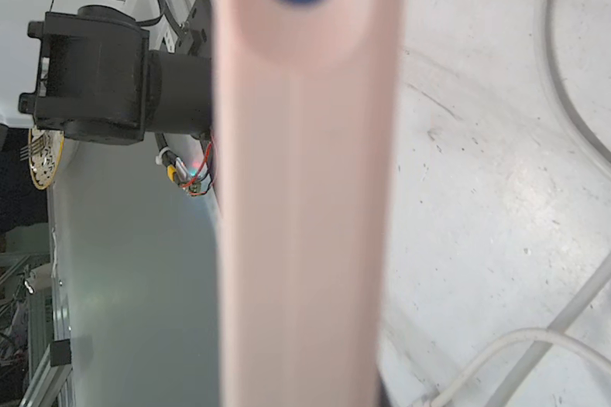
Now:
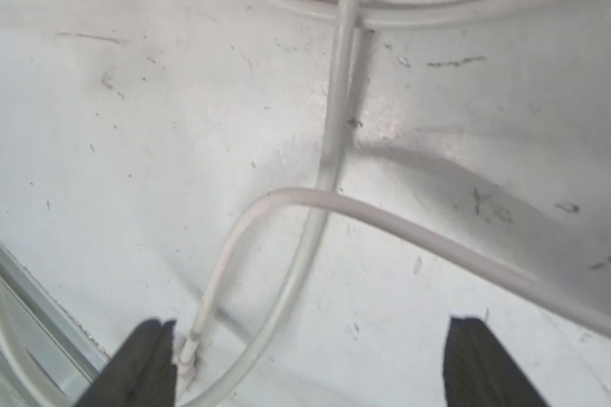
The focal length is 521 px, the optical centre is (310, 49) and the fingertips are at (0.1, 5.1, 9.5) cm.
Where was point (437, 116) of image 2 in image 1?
out of view
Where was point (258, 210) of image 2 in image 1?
[518, 285]
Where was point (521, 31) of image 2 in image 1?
out of view
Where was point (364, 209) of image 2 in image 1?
[604, 328]
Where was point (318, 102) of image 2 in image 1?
[601, 243]
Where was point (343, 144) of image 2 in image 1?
[607, 279]
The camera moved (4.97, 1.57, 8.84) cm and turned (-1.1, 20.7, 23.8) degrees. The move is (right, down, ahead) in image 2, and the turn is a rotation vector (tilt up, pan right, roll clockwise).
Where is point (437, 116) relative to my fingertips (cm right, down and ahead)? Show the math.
Same point in image 1: out of view, so can't triangulate
Estimated depth ≈ 12.4 cm
Right of the camera = (x − centre x) × depth ÷ focal length = (437 − 310) × 12.4 ÷ 521 = 3.0 cm
Down from the camera = (y − centre y) × depth ÷ focal length = (116 − 49) × 12.4 ÷ 521 = 1.6 cm
From the fingertips = (right, down, depth) − fingertips = (3.0, 1.6, 12.4) − (0.1, 5.1, 9.5) = (2.9, -3.5, 2.9) cm
Between the fingers? no
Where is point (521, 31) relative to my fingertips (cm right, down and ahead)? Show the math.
Same point in image 1: out of view, so can't triangulate
Estimated depth ≈ 11.1 cm
Right of the camera = (x − centre x) × depth ÷ focal length = (521 − 310) × 11.1 ÷ 521 = 4.5 cm
Down from the camera = (y − centre y) × depth ÷ focal length = (31 − 49) × 11.1 ÷ 521 = -0.4 cm
From the fingertips = (right, down, depth) − fingertips = (4.5, -0.4, 11.1) − (0.1, 5.1, 9.5) = (4.4, -5.5, 1.6) cm
Between the fingers? no
